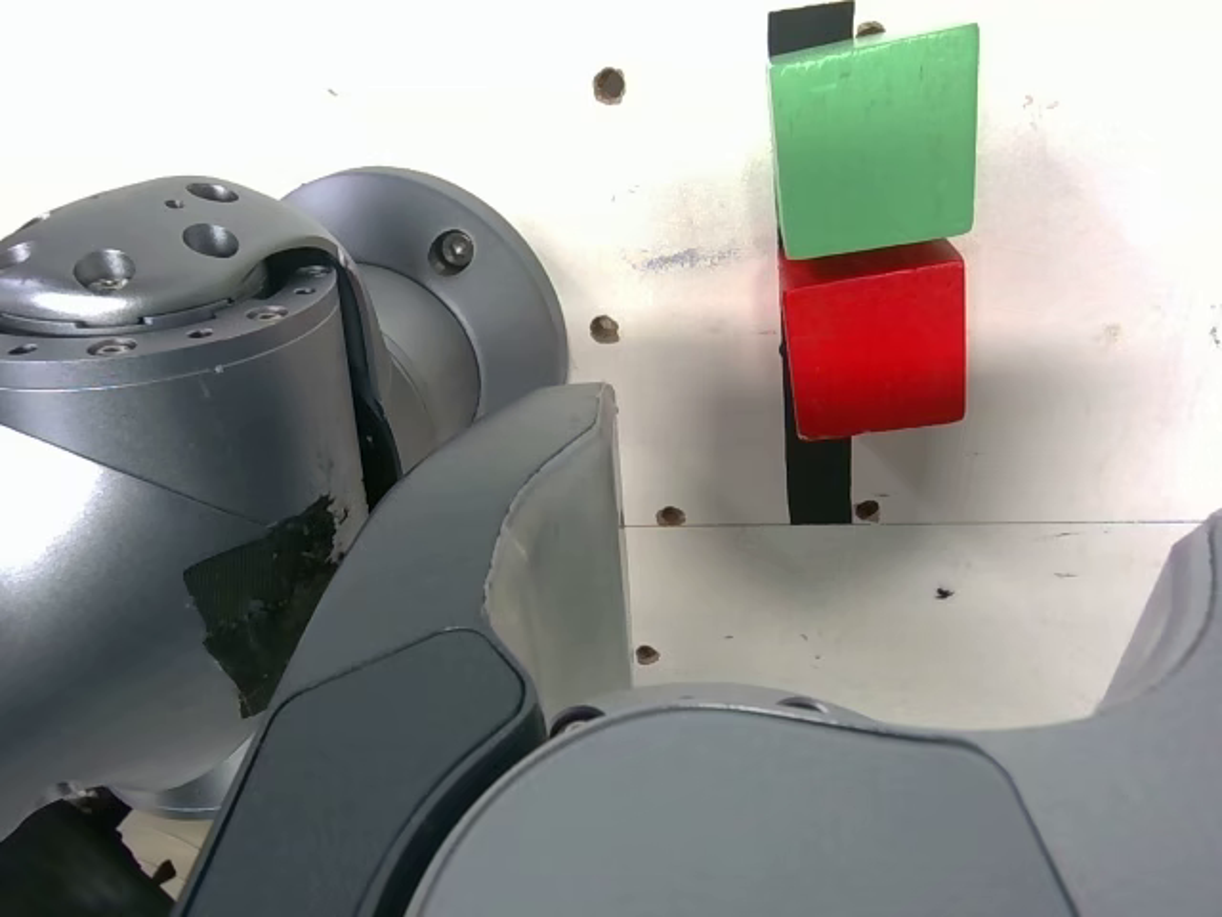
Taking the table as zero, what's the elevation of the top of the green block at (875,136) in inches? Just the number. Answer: 1.6
